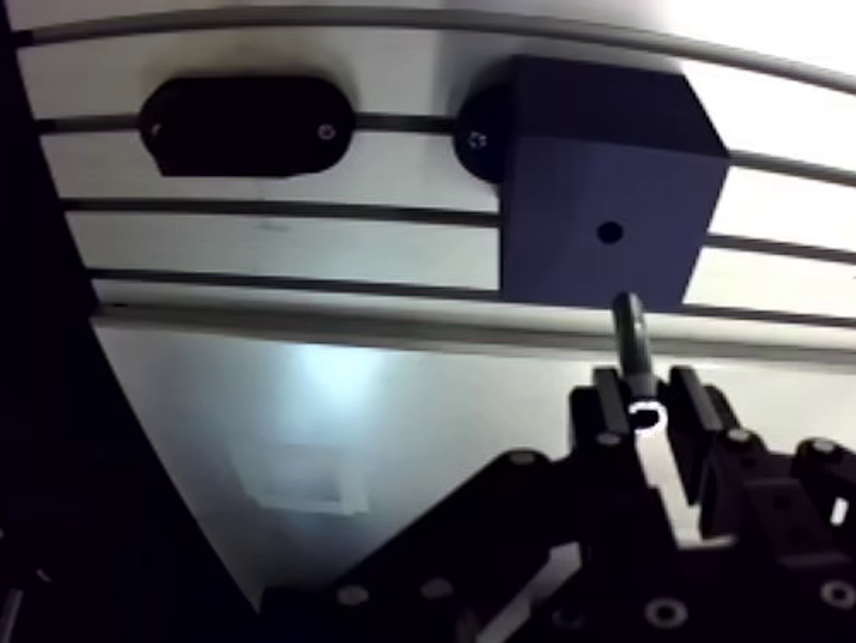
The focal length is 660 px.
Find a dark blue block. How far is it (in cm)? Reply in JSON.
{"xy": [617, 154], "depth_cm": 21.2}
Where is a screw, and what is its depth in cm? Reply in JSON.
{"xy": [351, 594], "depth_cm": 9.2}
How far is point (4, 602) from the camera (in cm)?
264.4
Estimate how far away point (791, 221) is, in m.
0.319
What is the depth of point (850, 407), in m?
0.417
